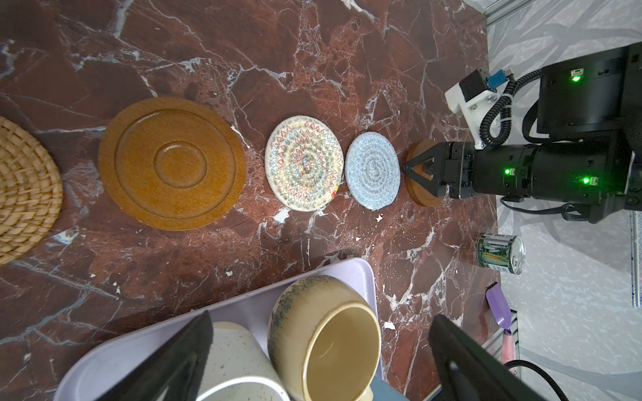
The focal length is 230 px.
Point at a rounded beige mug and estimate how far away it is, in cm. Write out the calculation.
Location: (324, 372)
Edges: (268, 338), (381, 338)
Span in the image = 381 - 268 = 113 px
Real span: about 10.5 cm
Distance = focal length * real span / span in the image = 230 * 10.5 / 113 = 21.4 cm
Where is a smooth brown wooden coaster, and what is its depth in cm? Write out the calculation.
Location: (170, 152)
Edges: (145, 224), (198, 104)
Span in the image = sqrt((198 - 145)^2 + (224 - 104)^2) = 131 px
Real span: about 10.7 cm
Distance = focal length * real span / span in the image = 230 * 10.7 / 131 = 18.8 cm
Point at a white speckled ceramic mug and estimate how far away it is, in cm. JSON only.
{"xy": [239, 376], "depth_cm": 14.1}
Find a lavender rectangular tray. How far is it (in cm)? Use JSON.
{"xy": [112, 360], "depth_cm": 17.8}
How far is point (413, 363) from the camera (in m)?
0.38
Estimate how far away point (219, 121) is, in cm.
21.4
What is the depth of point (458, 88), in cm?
28.9
